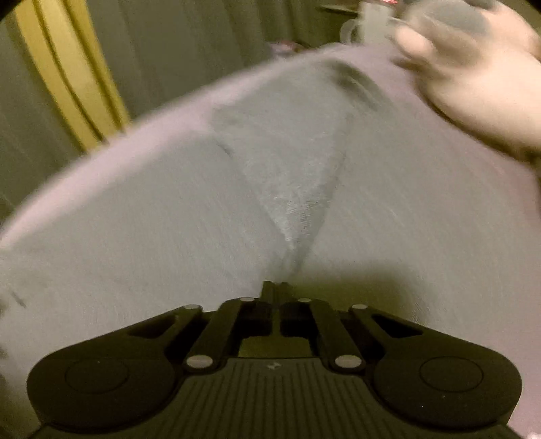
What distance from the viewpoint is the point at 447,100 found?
0.738 ft

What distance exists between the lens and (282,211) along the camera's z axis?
0.632ft

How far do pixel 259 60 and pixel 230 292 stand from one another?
1.277 meters

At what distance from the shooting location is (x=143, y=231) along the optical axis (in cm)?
20.4

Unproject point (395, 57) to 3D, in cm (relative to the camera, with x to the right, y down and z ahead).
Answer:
(24.1, -34.2, 36.6)

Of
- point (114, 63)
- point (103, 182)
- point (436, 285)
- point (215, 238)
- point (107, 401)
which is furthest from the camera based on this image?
point (114, 63)

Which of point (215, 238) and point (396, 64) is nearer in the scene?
point (215, 238)

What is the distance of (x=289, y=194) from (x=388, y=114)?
0.546ft

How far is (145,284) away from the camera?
17.4 cm

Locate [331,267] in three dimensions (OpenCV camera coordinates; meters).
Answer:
(0.039, 0.026, 0.165)

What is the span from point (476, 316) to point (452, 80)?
266 millimetres

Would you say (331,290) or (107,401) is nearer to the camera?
(107,401)

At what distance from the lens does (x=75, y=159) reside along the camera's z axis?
2.918 feet

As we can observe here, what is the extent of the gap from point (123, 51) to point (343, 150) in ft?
3.520

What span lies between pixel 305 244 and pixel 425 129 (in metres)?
0.198

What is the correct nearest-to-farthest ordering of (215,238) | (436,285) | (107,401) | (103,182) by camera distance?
(107,401)
(436,285)
(215,238)
(103,182)

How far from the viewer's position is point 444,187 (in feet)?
0.600

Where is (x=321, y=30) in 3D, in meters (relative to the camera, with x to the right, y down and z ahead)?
(0.274, -1.133, 1.078)

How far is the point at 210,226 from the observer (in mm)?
195

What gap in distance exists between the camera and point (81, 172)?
12.24 inches

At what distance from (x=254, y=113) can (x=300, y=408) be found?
0.297 m

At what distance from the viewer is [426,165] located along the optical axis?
199 mm

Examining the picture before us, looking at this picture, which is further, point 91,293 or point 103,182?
point 103,182
